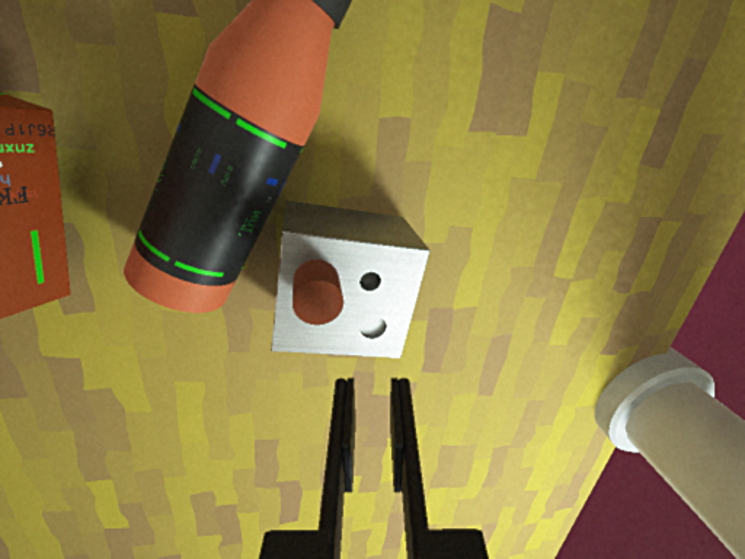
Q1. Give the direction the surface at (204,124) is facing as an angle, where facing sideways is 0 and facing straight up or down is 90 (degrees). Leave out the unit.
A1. 58

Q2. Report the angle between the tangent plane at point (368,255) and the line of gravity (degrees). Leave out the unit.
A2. 90

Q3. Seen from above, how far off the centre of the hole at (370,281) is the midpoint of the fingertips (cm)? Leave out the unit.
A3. 2.1

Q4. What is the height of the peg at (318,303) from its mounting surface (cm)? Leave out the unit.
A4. 2.0

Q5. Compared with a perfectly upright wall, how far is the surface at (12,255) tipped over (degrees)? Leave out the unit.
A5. 29

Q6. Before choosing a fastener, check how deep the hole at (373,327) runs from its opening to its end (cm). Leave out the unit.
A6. 0.3

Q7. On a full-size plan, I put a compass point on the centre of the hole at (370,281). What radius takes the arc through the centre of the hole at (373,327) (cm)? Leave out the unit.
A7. 2.5

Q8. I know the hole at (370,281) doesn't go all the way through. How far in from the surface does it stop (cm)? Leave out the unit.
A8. 0.8

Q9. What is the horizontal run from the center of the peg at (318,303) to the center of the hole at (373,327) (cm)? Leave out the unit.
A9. 3.7

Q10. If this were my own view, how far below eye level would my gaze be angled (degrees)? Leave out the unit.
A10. 62

